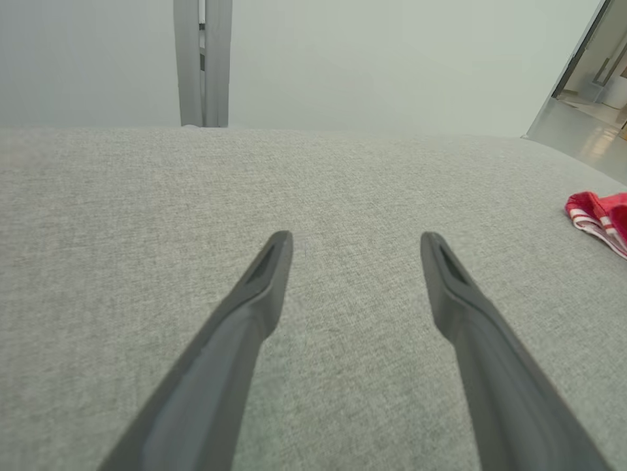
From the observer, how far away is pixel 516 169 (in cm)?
32.9

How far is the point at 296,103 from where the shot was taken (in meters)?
0.596

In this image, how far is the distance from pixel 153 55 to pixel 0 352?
0.482m

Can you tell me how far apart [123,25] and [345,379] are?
1.735ft

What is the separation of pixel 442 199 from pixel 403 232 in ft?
0.214

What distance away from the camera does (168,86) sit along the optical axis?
49.7 centimetres

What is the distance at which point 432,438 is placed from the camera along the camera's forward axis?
10.5 centimetres

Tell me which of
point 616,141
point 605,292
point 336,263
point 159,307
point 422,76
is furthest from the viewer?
point 616,141

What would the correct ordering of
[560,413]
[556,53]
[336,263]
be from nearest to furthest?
[560,413] < [336,263] < [556,53]

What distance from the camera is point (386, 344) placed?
0.129 metres

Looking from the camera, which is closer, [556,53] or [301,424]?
[301,424]

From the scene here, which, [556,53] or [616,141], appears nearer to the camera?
[556,53]

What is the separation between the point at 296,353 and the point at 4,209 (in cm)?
15.3

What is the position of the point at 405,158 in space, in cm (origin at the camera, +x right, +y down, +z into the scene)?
(8.6, -7.2, 28.9)

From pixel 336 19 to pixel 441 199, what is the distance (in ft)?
1.493

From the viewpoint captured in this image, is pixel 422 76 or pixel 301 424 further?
pixel 422 76

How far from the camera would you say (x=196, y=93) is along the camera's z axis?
523 millimetres

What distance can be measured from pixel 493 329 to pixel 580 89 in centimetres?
506.2

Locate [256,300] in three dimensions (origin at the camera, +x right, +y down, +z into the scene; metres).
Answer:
(-0.014, 0.016, 0.080)

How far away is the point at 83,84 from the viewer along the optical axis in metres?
0.454

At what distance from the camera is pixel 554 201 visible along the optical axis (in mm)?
275

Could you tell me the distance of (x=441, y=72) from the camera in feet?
2.214

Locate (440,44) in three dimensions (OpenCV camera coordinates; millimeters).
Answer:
(268, -404, 629)
